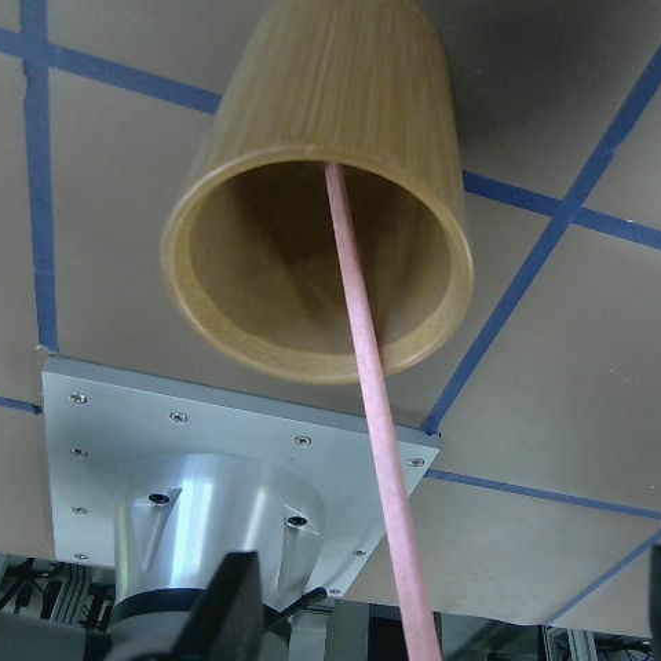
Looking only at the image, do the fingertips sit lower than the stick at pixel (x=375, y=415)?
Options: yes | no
yes

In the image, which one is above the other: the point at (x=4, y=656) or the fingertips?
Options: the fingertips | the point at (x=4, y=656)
the fingertips

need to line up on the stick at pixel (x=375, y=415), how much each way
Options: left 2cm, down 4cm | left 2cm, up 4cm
left 2cm, up 4cm

